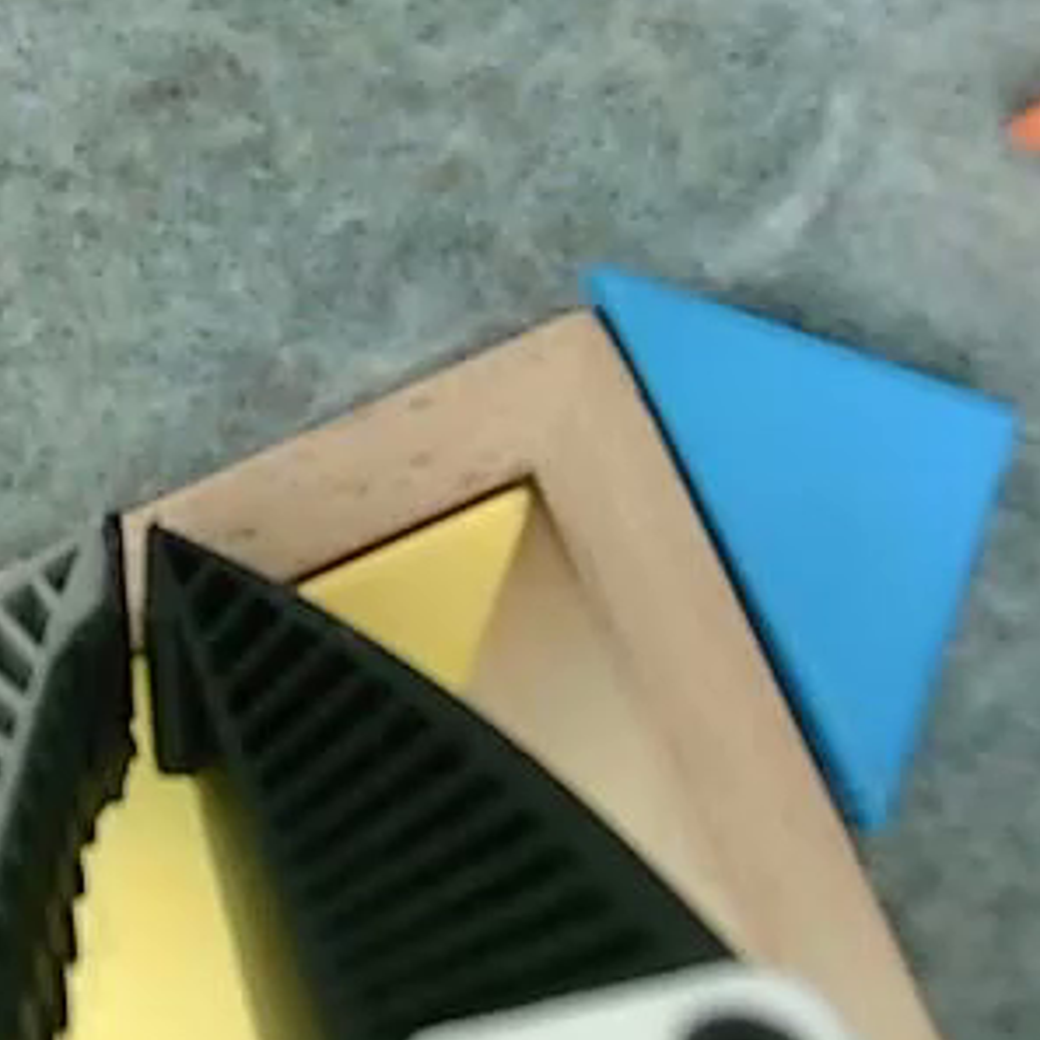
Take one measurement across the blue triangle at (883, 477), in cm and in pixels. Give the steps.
True size ≈ 2.2 cm
Edge pixels: (724, 556), (1010, 415)
Size in the image = √((1010 - 724)² + (556 - 415)²) = 319 px
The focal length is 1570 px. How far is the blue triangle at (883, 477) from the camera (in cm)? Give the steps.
Distance from the camera = focal length × true size / size in the image = 1570 × 2.2 / 319 = 10.8 cm
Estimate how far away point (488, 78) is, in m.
0.12
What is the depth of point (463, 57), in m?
0.12
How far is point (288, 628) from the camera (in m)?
0.11
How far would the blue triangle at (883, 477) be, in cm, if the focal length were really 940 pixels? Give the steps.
Distance from the camera = focal length × true size / size in the image = 940 × 2.2 / 319 = 6.5 cm
